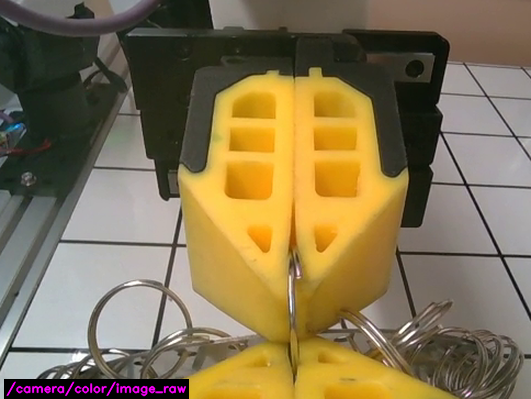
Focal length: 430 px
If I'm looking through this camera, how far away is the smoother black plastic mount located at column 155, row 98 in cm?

I'd say 14.0 cm.

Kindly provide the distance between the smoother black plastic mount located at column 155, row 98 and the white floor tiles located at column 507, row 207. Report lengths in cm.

Around 42.0 cm, point to point.

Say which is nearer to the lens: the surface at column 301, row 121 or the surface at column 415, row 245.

The closer one is the surface at column 301, row 121.

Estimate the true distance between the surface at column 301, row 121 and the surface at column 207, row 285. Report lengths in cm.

Best guess: 4.4 cm.

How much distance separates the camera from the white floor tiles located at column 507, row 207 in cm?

The camera is 44.1 cm from the white floor tiles located at column 507, row 207.

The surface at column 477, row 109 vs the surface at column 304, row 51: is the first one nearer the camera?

No.

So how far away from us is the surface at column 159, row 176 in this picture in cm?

About 16.4 cm.

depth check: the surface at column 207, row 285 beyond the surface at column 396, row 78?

No.

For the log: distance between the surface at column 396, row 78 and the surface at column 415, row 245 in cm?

Close to 28.3 cm.

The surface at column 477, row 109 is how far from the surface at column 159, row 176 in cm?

Somewhere around 55.0 cm.

